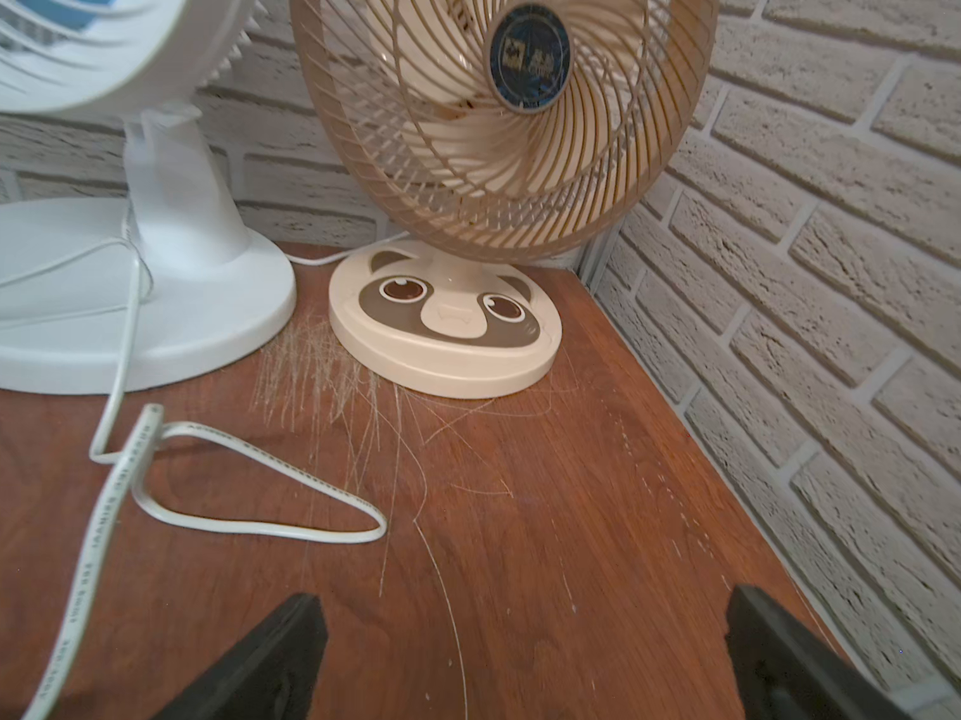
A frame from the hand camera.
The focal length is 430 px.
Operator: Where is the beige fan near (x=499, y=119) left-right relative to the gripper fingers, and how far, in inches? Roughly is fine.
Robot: The left/right displacement of the beige fan near (x=499, y=119) relative to the tool tip is 1 in left.
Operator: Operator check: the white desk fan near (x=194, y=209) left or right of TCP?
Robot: To grasp the white desk fan near (x=194, y=209), the jaws have to slide left.
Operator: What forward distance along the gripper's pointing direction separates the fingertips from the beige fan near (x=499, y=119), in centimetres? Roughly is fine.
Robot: Ignoring sideways offset, the beige fan near (x=499, y=119) is ahead of the fingertips along the approach axis by 24 cm.
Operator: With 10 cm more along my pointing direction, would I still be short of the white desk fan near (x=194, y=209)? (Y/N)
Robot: Y.
